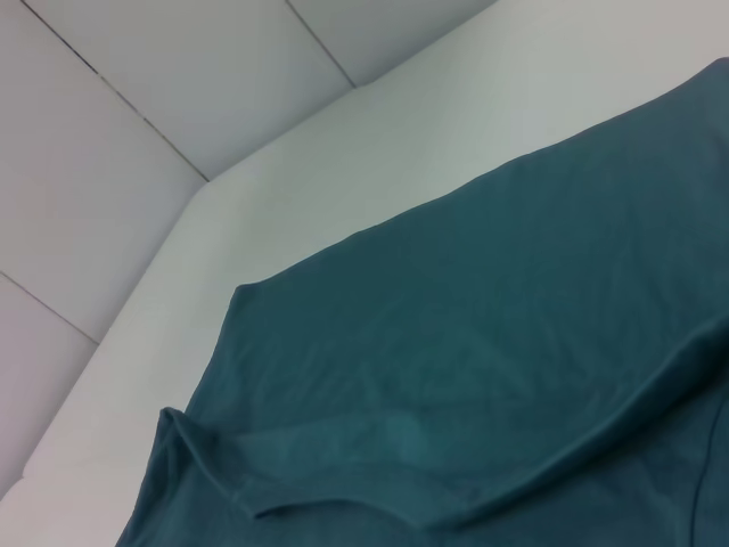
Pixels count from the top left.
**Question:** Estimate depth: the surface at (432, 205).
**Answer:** 0.620 m

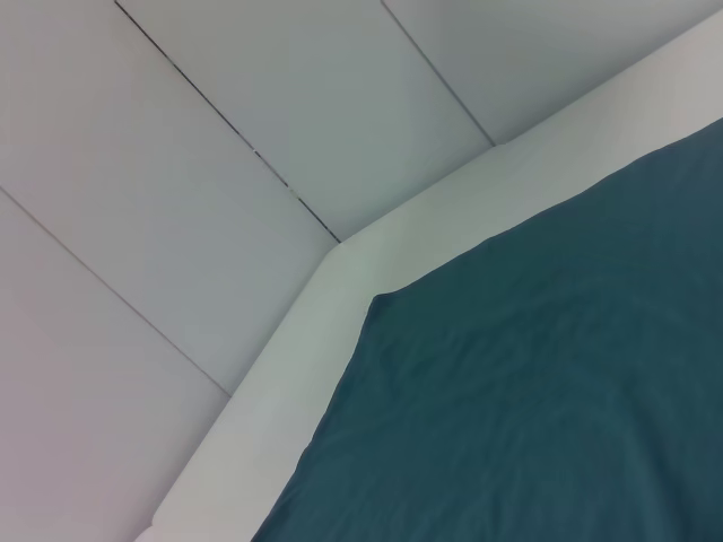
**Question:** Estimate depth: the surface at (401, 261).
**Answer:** 0.919 m

